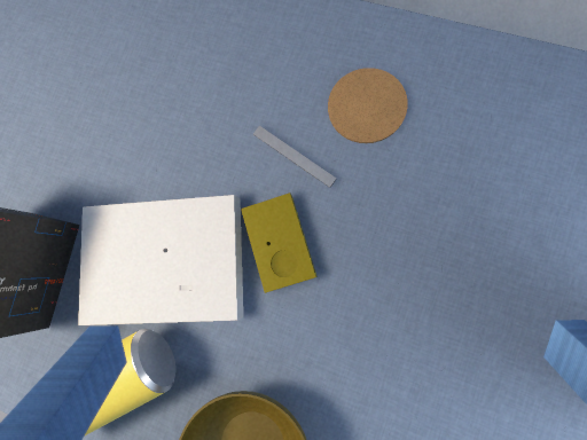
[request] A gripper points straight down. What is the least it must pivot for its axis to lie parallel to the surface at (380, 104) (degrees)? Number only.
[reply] 90
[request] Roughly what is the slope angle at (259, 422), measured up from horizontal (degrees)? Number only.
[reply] 0
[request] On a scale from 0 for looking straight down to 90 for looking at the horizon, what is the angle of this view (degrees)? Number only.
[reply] 11
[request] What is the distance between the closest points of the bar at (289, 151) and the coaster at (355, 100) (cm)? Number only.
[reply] 4.4
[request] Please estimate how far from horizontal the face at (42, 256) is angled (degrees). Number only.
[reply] 90
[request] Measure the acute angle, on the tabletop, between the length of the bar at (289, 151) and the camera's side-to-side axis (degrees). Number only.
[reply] 37
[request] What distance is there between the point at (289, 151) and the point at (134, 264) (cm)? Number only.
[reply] 20.8
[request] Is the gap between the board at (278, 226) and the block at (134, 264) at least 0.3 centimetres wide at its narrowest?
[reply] yes
